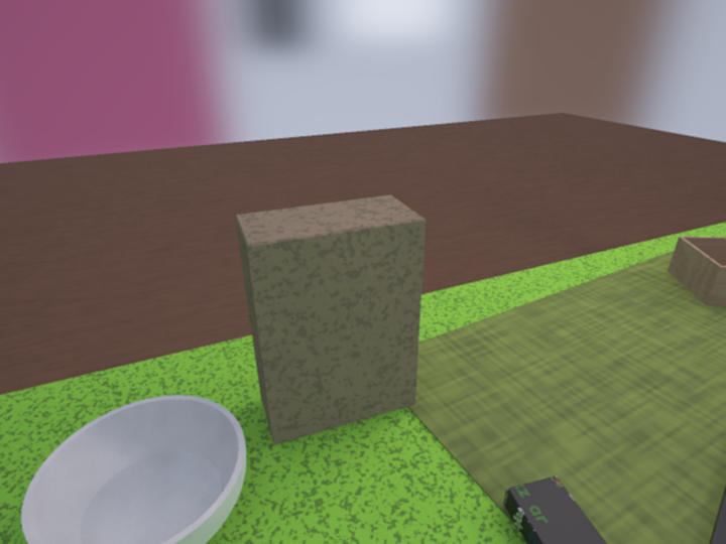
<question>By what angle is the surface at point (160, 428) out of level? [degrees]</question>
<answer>Approx. 62 deg.</answer>
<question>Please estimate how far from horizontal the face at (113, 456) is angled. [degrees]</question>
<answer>Approx. 52 deg.</answer>
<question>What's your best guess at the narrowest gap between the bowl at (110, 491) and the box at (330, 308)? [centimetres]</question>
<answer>Approx. 1.7 centimetres.</answer>
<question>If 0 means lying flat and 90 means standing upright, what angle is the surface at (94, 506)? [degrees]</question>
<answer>Approx. 1 deg.</answer>
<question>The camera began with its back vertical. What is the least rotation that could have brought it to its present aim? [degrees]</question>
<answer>Approx. 27 deg.</answer>
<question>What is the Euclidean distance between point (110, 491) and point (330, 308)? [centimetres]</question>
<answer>Approx. 13.6 centimetres.</answer>
